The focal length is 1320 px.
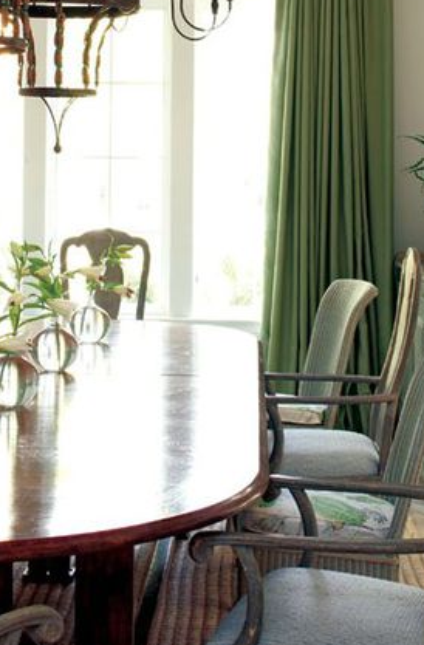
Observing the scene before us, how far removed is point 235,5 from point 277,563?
11.6 feet

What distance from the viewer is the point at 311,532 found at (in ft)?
9.11

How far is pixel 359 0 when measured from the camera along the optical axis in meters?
5.69

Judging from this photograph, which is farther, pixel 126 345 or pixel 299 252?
pixel 299 252

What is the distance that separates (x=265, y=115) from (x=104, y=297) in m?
1.38

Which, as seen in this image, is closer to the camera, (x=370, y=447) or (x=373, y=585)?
(x=373, y=585)

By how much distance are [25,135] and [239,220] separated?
1056mm

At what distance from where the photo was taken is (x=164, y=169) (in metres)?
6.04

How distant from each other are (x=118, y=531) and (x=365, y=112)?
4024 millimetres

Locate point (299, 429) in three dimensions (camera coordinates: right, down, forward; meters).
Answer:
(0.26, 0.32, 3.96)

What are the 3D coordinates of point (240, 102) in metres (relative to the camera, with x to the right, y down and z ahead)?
(0.13, -1.00, 5.98)

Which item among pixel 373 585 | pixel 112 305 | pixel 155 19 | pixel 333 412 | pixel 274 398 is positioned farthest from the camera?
pixel 155 19

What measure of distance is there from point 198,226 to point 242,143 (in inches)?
16.9

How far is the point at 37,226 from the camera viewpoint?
602 centimetres

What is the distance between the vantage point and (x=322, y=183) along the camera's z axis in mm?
5705

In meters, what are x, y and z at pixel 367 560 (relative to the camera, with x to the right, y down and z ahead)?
(0.33, 0.51, 2.85)

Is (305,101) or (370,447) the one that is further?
(305,101)

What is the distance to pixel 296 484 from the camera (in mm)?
2565

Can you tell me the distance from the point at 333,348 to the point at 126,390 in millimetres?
1063

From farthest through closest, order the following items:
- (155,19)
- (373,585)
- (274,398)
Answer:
(155,19) → (274,398) → (373,585)

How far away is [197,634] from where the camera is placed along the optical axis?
3553 mm

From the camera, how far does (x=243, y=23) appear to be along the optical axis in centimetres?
594

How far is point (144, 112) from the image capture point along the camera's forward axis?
6.03 meters
